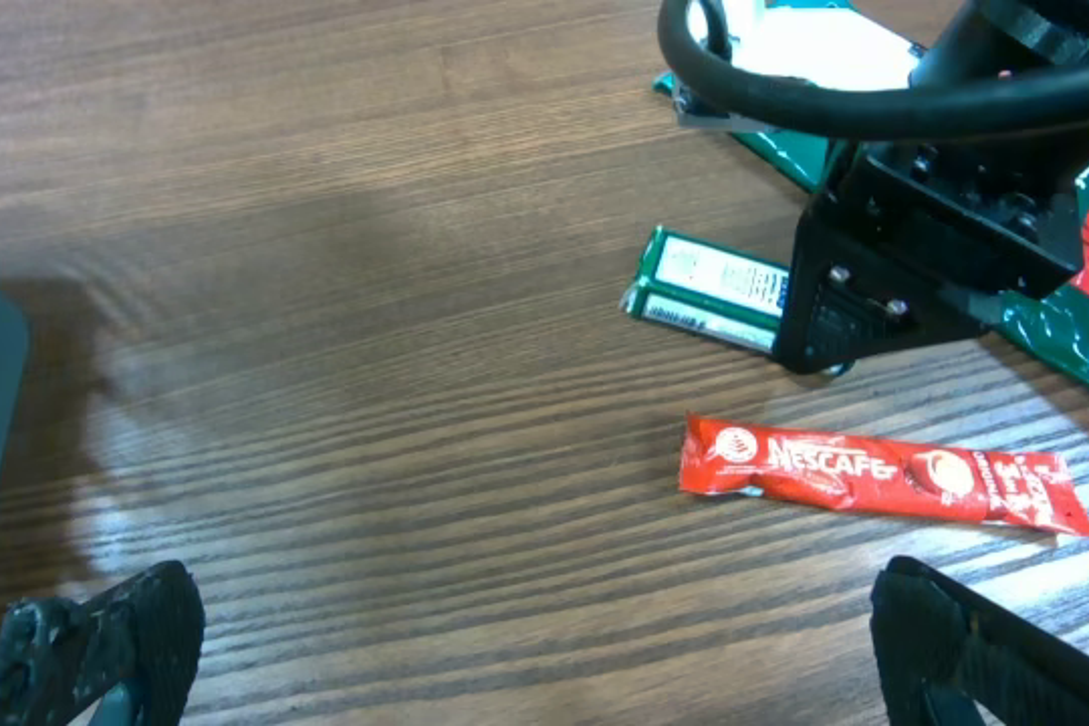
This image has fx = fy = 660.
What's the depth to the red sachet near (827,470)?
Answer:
About 24.6 centimetres
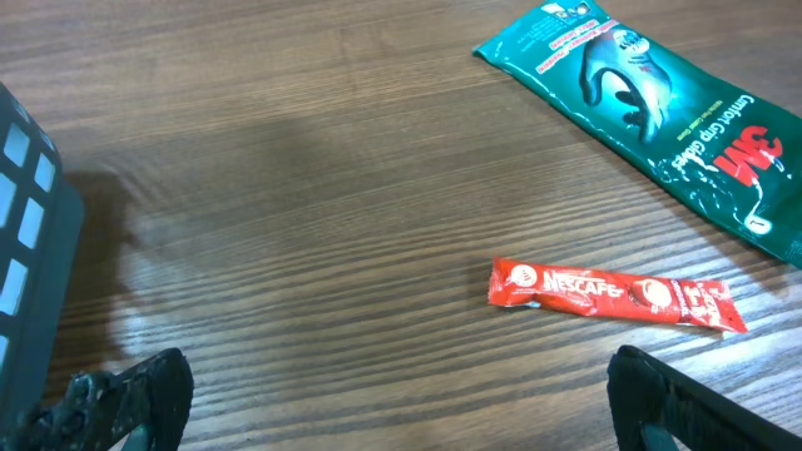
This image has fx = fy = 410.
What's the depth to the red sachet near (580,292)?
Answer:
About 24.6 centimetres
